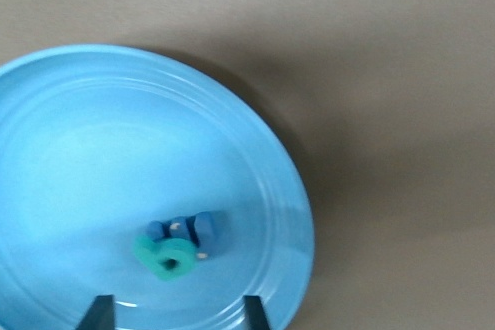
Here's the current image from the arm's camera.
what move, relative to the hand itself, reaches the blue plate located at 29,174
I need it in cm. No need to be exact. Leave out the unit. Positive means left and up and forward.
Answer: [8, 6, 4]
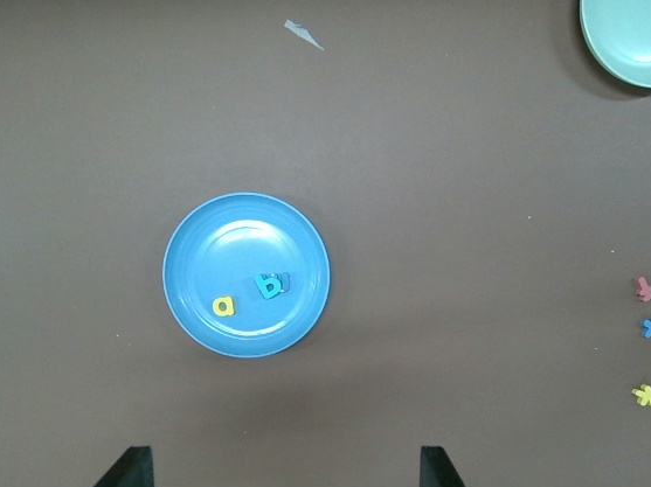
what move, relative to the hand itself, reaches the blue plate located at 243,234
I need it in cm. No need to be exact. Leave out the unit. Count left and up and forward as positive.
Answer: [8, 9, 39]
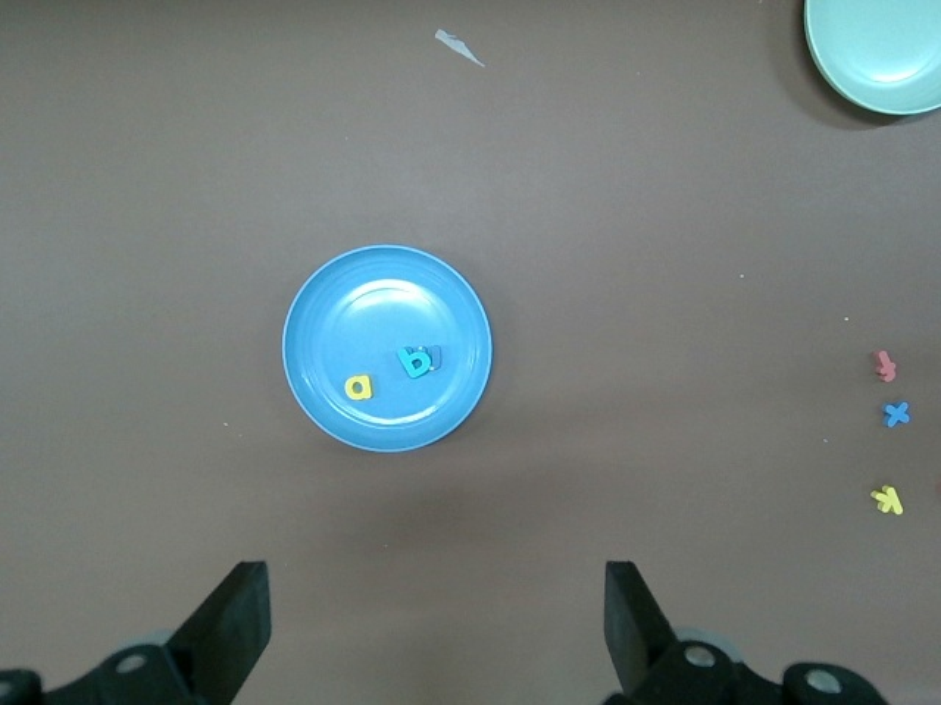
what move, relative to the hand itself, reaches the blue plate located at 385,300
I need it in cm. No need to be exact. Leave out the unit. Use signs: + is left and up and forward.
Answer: [8, 8, 39]
